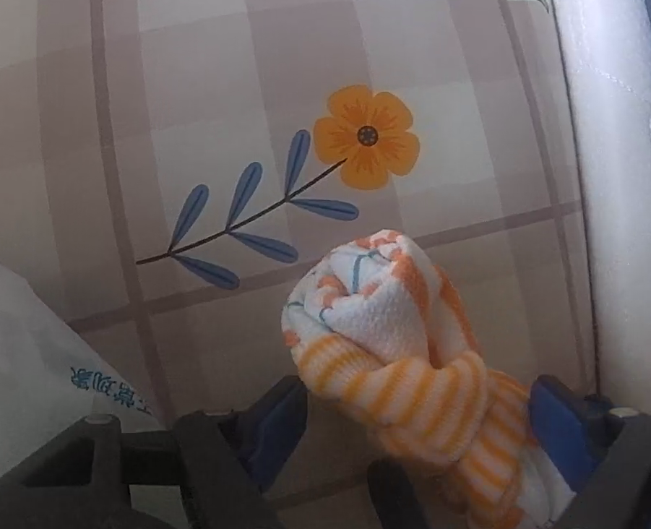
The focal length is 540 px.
**Question:** In this image, is the spot at x=417, y=454 over 90 mm away from the camera?
**Answer:** yes

**Question:** In this image, is the spot at x=162, y=89 over 300 mm away from the camera?
**Answer:** no

**Question:** In this image, is the spot at x=339, y=110 over 200 mm away from the camera?
**Answer:** no

**Question:** In this image, is the spot at x=186, y=450 over 36 mm away from the camera?
**Answer:** yes

